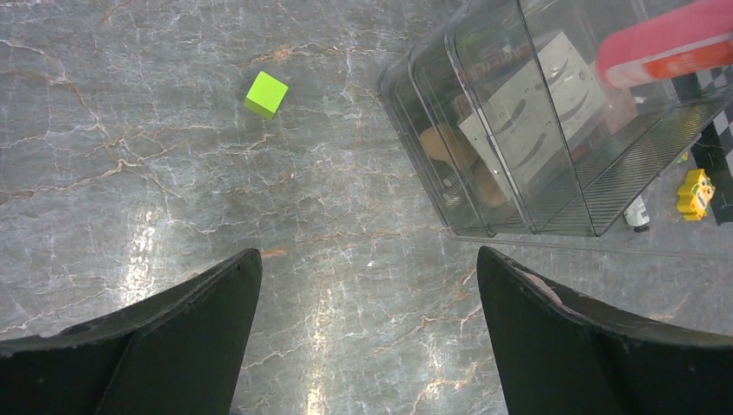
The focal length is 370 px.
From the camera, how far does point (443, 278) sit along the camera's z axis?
1.243 feet

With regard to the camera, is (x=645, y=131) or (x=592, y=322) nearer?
(x=592, y=322)

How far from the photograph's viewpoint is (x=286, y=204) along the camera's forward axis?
0.316m

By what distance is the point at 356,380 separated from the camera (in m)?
0.337

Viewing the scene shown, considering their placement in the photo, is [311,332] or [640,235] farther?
[640,235]

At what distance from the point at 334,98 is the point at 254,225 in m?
0.134

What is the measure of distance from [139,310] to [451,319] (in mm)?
337

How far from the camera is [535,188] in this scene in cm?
26.3

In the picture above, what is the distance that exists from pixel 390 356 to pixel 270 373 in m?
0.110

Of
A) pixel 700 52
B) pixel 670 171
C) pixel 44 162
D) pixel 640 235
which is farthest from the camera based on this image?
pixel 670 171

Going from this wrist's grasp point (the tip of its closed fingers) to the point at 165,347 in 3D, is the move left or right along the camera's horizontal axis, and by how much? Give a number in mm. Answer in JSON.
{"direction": "left", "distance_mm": 43}

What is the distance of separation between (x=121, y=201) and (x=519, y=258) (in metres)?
0.387

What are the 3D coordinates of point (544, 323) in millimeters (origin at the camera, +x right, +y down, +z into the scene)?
(42, 28, 90)

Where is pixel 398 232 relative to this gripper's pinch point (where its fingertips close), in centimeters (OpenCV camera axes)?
(2.7, 0.4, 21.0)

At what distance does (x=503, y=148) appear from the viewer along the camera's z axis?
26.5 centimetres

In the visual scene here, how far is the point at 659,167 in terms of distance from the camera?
0.277 m

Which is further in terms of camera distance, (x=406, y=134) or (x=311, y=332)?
(x=406, y=134)

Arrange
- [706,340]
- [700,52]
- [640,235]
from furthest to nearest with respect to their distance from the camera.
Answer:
[640,235] → [700,52] → [706,340]

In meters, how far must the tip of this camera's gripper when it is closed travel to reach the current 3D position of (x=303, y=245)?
0.181

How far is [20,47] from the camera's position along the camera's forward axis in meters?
0.247

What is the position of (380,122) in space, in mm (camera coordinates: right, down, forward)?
(8, -82, 356)

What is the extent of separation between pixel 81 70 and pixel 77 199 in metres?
0.091

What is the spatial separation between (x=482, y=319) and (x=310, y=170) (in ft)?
0.786

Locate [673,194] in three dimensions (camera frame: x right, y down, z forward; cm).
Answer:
(45.3, -2.1, 55.5)

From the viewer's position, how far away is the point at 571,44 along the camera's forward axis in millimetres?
348

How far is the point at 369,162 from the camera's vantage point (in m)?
0.349

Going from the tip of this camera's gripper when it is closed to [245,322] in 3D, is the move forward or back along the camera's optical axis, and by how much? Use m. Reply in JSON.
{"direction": "back", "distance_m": 0.021}
